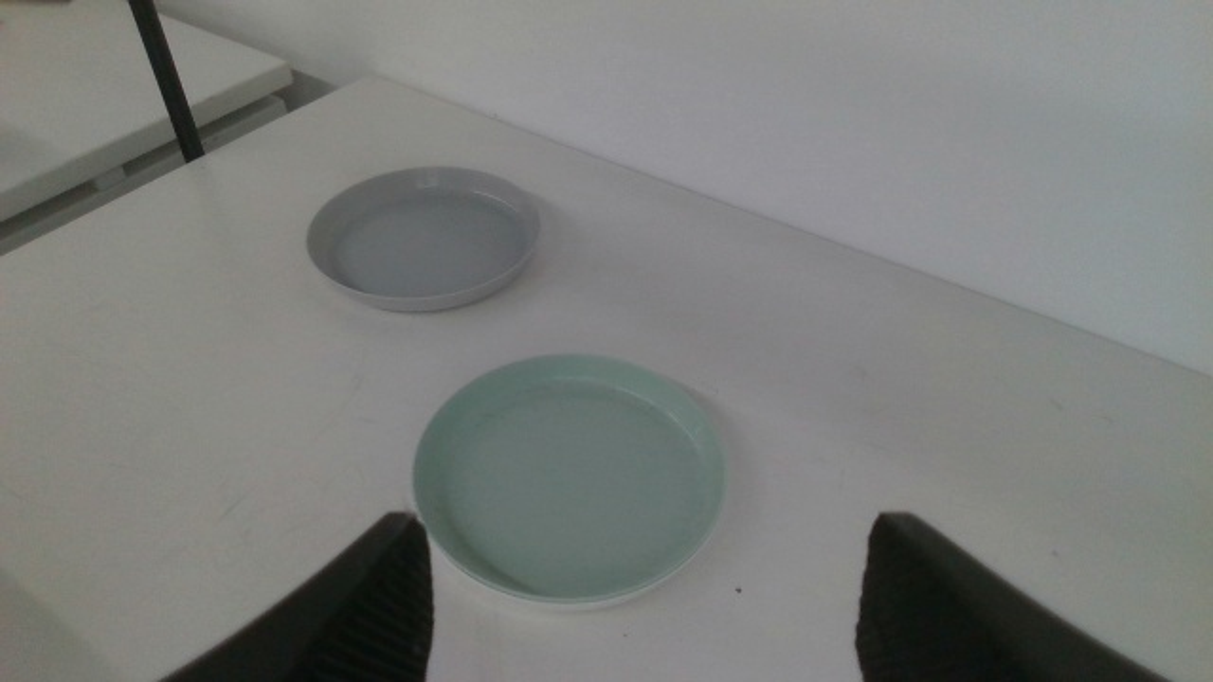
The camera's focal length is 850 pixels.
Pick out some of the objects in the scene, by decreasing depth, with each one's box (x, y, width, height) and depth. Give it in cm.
1. gray plate: [307, 167, 233, 144]; 71.1 cm
2. green plate: [413, 356, 313, 250]; 52.2 cm

